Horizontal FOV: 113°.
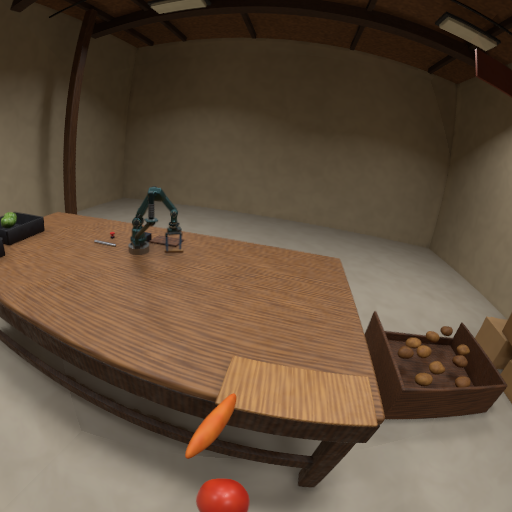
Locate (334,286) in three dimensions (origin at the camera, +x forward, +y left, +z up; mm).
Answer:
(1503, -473, -184)

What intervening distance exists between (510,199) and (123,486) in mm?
5901

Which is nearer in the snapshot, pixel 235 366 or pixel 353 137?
pixel 235 366

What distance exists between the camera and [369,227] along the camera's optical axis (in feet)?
19.754

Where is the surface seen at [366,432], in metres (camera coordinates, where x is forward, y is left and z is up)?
(0.678, -0.374, -0.598)

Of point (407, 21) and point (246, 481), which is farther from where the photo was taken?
point (407, 21)

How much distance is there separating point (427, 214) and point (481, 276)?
2.494 meters

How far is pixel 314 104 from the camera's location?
521.6 centimetres

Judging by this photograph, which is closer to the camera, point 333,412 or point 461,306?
point 333,412

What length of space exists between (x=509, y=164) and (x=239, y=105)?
596.6 centimetres

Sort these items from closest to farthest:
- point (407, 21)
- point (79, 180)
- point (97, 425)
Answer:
1. point (97, 425)
2. point (407, 21)
3. point (79, 180)

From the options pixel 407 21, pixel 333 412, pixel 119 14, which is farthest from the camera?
pixel 119 14

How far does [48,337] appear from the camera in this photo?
2.677ft

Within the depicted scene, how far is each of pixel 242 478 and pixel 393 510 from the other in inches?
34.32

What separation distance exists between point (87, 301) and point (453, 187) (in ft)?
22.980

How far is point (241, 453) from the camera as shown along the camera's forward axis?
3.019 feet

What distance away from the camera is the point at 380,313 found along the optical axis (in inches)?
106.81

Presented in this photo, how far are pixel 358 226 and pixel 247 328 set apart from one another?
5.740 meters

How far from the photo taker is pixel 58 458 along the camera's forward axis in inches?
31.59

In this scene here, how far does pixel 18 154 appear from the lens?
3068 mm

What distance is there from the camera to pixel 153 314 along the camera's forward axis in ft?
3.405

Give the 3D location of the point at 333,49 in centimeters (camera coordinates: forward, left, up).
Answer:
(459.4, -184.9, 492.7)

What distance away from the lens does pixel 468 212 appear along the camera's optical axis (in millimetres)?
4197
